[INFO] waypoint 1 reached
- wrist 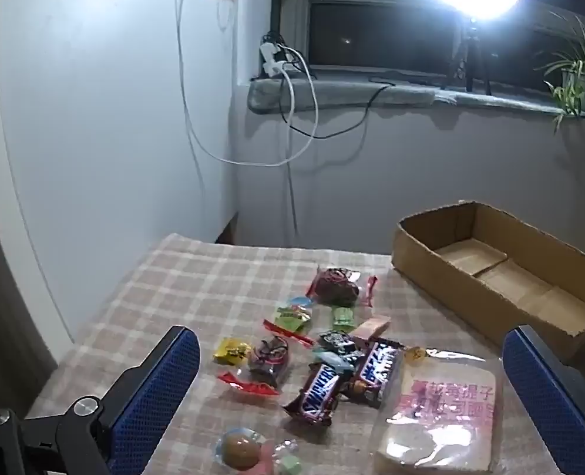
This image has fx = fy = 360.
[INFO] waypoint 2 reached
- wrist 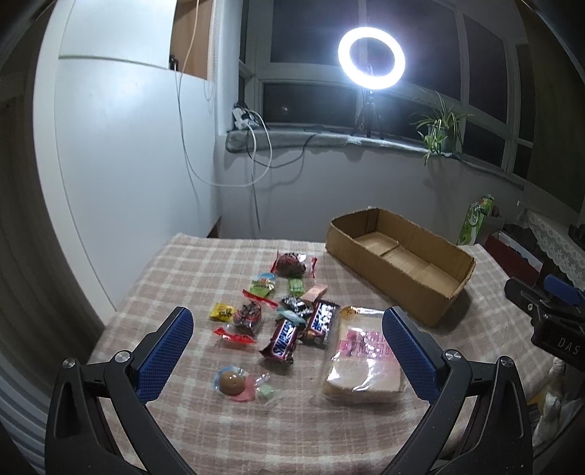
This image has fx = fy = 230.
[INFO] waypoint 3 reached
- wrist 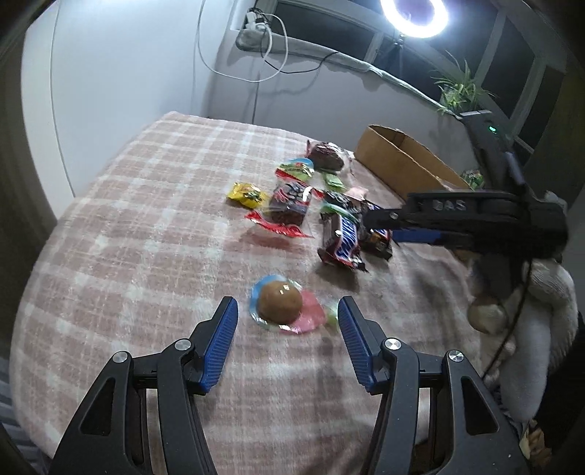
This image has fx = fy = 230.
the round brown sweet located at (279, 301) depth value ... 0.133 m.
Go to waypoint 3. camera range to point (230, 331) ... 0.104 m.
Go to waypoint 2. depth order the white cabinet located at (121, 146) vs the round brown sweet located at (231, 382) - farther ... The white cabinet.
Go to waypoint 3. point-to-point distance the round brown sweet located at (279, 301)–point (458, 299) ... 0.211 m.
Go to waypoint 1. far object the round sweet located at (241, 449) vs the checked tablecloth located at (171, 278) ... The checked tablecloth.
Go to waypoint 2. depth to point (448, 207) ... 0.811 m.
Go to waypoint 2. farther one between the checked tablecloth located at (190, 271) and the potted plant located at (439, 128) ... The potted plant.
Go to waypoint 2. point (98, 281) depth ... 0.246 m.
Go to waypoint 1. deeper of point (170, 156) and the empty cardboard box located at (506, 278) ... Point (170, 156).
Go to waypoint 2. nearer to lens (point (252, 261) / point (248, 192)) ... Point (252, 261).
